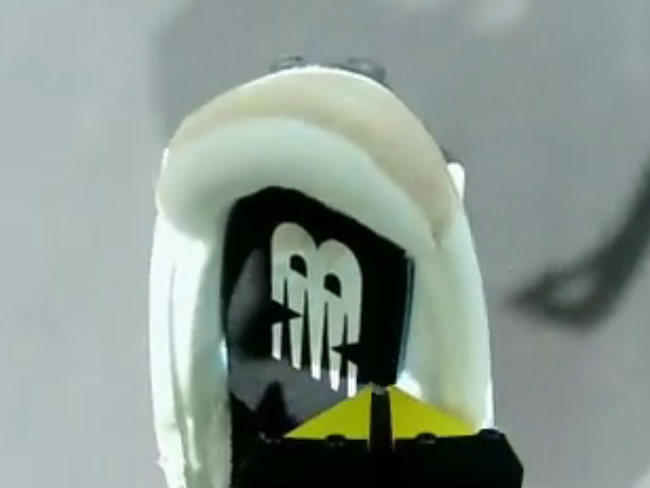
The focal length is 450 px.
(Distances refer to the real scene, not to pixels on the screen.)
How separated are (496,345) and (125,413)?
6.96 inches

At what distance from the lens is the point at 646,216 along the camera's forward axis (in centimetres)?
16.2

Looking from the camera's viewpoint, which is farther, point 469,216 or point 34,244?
point 34,244

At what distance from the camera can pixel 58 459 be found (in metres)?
0.205

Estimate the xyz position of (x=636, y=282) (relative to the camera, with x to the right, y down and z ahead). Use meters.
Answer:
(0.138, 0.019, 0.165)

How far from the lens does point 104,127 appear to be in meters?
0.179

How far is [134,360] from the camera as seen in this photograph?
0.190 meters

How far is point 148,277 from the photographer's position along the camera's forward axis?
0.185 metres

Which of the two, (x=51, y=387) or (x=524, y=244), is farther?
(x=51, y=387)

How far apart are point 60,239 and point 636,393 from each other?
0.942 feet

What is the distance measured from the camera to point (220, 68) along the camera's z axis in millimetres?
172

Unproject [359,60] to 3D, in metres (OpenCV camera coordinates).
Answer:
(0.012, -0.072, 0.165)

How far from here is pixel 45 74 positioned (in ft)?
0.590

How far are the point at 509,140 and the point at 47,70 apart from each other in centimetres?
21.8

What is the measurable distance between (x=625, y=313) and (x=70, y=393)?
0.274m

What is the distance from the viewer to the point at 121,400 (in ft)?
0.637

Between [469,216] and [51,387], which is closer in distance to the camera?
[469,216]

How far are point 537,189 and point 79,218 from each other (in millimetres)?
201

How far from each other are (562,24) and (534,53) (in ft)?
0.071

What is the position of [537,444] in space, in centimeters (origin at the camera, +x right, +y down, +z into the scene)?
(9.6, 9.6, 17.8)

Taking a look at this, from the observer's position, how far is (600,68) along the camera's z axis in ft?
0.514
